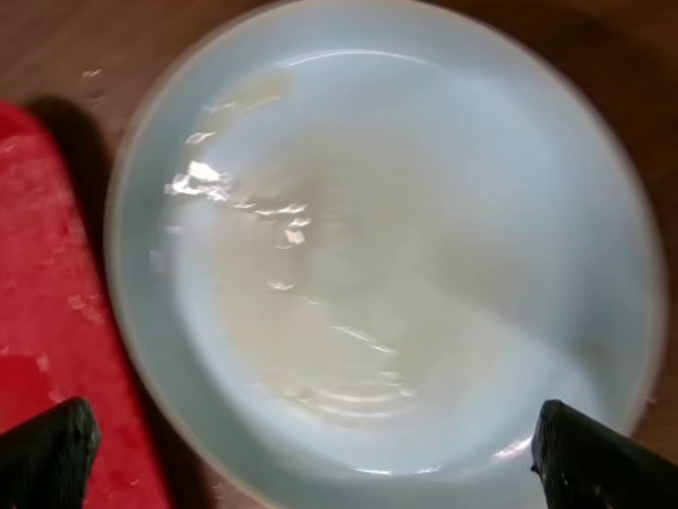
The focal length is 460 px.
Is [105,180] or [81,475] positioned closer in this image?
[81,475]

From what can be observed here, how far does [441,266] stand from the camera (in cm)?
16.3

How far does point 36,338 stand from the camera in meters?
0.249

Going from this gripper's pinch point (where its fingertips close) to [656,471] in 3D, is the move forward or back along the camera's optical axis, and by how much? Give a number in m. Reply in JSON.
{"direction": "back", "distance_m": 0.028}

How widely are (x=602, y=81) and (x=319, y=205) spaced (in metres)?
0.098

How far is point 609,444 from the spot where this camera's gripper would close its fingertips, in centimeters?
5.2

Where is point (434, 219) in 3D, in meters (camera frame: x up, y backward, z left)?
(0.012, -0.161, -0.033)

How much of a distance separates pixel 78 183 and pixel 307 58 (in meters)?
0.137

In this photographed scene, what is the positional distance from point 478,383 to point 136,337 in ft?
0.456

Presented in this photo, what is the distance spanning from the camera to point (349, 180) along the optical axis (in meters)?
0.168

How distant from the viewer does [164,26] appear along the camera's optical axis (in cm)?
18.8

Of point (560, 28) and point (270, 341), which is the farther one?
point (270, 341)

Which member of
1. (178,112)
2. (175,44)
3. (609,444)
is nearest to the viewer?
(609,444)

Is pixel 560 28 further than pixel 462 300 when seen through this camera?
No

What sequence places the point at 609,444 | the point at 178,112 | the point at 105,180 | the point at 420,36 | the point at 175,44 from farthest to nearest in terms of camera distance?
the point at 105,180 → the point at 175,44 → the point at 178,112 → the point at 420,36 → the point at 609,444

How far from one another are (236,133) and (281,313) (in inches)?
2.90

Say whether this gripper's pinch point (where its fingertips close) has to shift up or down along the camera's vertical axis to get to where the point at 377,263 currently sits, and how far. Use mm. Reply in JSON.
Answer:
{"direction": "up", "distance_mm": 31}

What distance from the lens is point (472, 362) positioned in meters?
0.166

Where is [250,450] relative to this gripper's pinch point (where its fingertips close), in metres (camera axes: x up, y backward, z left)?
(-0.051, -0.103, 0.033)

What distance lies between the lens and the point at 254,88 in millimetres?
160

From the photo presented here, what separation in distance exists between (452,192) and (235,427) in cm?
13.7

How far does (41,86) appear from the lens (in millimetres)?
218

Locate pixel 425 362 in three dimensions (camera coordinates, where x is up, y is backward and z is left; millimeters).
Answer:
(-40, -172, -32)

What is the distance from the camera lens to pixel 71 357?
24.1cm

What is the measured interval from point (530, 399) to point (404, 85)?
114mm

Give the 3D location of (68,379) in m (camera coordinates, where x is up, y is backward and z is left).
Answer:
(-0.069, -0.245, 0.150)

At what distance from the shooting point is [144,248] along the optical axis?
185 mm
